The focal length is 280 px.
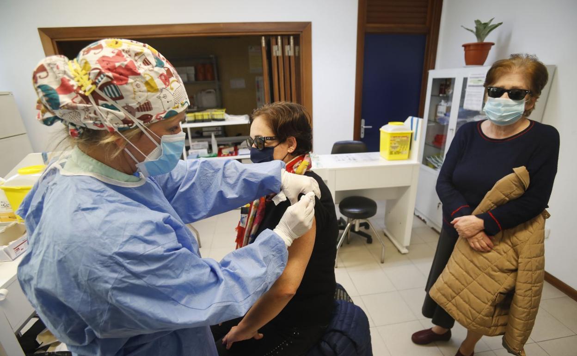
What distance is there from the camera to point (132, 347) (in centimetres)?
74

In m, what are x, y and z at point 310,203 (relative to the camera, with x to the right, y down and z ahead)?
(0.07, 0.08, 0.90)

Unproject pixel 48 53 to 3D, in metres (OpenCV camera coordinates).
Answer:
(-2.39, -1.23, 2.78)

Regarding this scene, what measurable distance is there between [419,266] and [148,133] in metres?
2.54

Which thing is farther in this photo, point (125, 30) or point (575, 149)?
point (125, 30)

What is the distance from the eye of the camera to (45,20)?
8.89 feet

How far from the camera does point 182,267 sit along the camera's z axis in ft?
2.19

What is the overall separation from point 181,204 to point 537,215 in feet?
5.00

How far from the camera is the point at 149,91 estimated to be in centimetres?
68

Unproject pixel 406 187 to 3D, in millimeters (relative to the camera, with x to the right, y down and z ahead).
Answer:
(1096, 88, 2604)

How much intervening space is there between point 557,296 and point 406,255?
1081 millimetres

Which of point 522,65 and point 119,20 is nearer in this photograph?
point 522,65

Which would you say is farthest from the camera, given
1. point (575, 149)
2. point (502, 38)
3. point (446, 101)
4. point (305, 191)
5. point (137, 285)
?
point (446, 101)

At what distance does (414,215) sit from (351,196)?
1267 mm

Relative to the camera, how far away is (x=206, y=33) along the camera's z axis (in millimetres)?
2918

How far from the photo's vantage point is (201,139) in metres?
3.52

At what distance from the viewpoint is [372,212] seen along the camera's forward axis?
2467mm

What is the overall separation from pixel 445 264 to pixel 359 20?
2.69 m

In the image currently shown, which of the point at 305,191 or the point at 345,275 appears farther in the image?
the point at 345,275

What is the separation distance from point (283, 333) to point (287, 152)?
0.70 m

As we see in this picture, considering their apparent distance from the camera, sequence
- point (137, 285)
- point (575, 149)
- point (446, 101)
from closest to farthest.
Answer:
1. point (137, 285)
2. point (575, 149)
3. point (446, 101)

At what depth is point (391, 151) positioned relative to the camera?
2.47 metres

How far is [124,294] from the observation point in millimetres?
587
